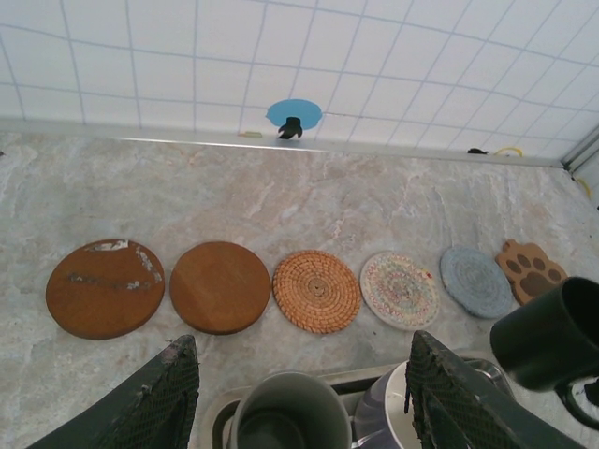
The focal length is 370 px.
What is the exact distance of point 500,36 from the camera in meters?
0.534

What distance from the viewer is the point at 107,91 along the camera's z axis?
499 millimetres

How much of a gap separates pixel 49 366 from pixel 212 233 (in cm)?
20.9

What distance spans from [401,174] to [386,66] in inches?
6.65

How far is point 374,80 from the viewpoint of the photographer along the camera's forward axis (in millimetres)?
560

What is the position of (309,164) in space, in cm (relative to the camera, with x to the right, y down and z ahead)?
(1.7, -9.6, 56.8)

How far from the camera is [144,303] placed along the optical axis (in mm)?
369

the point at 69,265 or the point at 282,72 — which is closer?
the point at 69,265

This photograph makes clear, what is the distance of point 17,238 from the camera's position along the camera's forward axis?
38.9 cm

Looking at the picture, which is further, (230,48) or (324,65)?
(324,65)

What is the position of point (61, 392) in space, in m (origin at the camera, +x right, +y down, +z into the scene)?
(-0.207, 0.145, 0.317)

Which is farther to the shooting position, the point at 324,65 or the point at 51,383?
the point at 324,65

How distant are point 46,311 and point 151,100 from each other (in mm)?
314

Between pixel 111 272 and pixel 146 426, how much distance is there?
35.5 cm

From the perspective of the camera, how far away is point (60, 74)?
469 mm

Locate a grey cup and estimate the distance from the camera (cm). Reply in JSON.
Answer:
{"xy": [291, 412], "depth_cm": 33.3}

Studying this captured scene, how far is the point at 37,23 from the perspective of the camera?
0.418 m

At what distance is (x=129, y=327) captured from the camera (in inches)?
13.96
